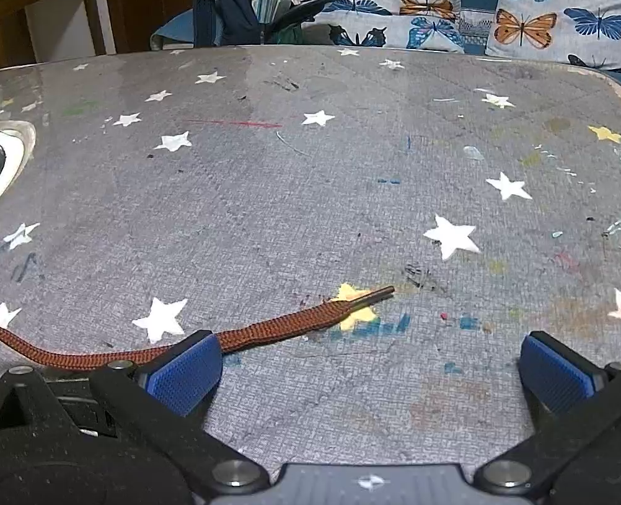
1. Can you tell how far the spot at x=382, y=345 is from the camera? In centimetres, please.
15.9 centimetres
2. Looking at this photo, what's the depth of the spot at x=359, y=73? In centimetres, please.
36.7 centimetres
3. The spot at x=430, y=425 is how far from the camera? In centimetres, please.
13.3 centimetres
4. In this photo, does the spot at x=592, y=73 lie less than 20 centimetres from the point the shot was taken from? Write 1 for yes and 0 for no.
0
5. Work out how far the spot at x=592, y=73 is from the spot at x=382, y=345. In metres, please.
0.376 metres
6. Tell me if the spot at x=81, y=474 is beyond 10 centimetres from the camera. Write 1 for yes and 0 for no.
0
